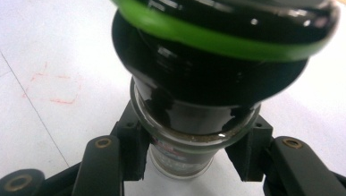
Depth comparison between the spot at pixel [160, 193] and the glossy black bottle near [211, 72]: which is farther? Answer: spot at pixel [160, 193]
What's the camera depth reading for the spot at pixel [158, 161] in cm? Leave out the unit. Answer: 10
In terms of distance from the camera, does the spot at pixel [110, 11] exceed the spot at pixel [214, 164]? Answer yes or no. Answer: Yes.
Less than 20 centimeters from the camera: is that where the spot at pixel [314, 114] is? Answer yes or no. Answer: Yes.
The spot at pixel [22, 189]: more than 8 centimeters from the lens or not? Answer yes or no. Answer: No.
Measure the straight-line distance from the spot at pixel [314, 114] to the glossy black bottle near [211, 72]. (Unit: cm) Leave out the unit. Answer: 14
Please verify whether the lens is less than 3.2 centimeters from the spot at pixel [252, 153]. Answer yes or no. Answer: No.
